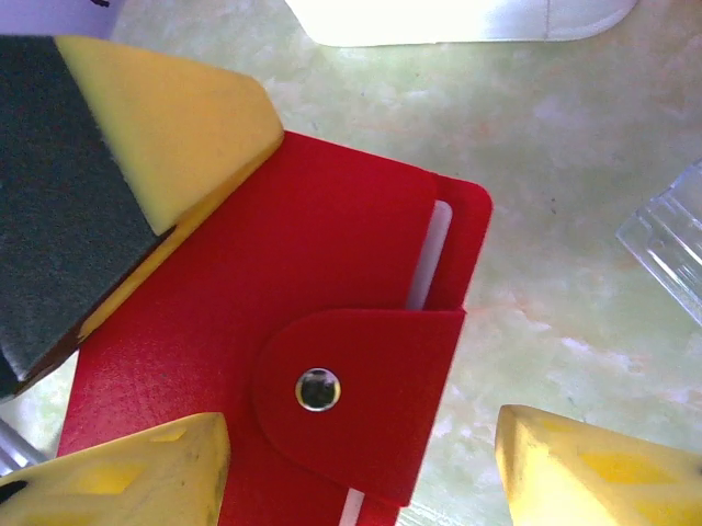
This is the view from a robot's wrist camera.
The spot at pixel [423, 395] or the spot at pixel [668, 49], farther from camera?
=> The spot at pixel [668, 49]
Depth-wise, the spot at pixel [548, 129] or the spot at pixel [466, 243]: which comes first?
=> The spot at pixel [466, 243]
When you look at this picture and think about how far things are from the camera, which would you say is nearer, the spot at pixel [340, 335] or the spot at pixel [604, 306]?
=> The spot at pixel [340, 335]
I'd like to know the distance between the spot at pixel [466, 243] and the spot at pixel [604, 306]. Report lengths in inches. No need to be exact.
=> 7 in
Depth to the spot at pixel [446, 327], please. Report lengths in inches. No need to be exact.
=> 4 in
